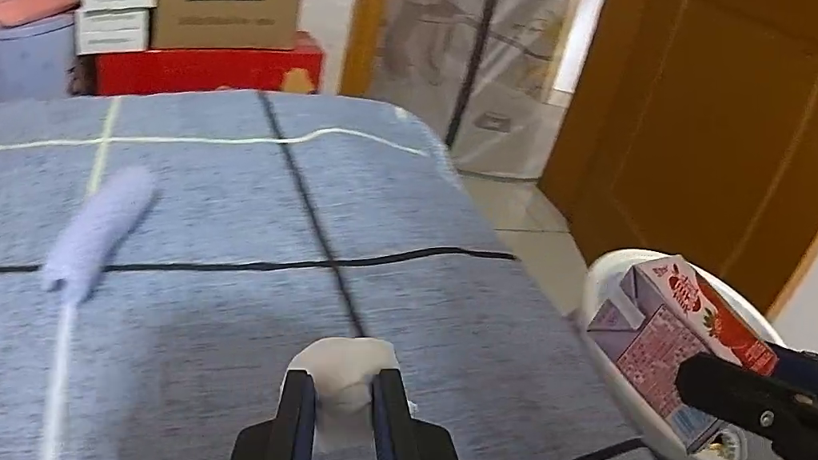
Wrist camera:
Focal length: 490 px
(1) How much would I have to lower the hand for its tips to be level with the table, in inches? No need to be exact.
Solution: 3 inches.
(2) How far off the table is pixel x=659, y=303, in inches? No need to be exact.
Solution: 4 inches.
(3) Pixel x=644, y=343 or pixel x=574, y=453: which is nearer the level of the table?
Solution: Pixel x=574, y=453.
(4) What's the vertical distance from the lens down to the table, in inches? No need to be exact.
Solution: 7 inches.
